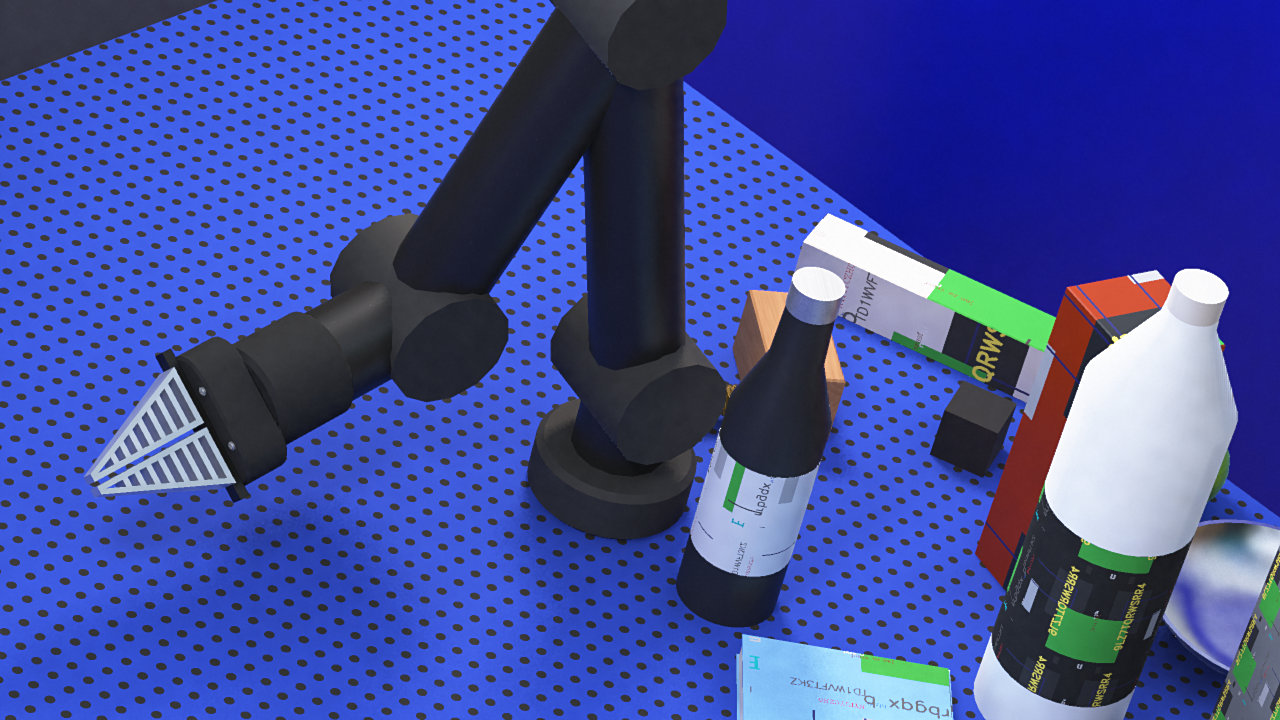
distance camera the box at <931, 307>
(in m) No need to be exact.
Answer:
The range from the camera to the box at <931, 307> is 2.8m.
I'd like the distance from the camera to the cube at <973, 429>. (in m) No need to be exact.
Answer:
The depth at the cube at <973, 429> is 2.7m.
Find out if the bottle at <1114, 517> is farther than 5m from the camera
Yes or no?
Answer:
no
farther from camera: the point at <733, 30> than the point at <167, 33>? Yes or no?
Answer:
yes
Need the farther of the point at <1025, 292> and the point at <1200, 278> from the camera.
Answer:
Between the point at <1025, 292> and the point at <1200, 278>, the more distant from the lens is the point at <1025, 292>.
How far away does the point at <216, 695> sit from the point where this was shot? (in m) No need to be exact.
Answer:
From where the picture was taken, the point at <216, 695> is about 2.4m away.
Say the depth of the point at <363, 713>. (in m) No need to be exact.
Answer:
The depth of the point at <363, 713> is 2.4m.
